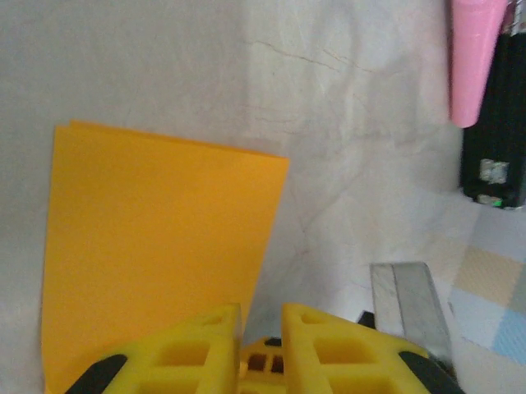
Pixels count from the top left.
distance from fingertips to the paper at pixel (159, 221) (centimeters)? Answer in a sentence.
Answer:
That's about 6.0 centimeters.
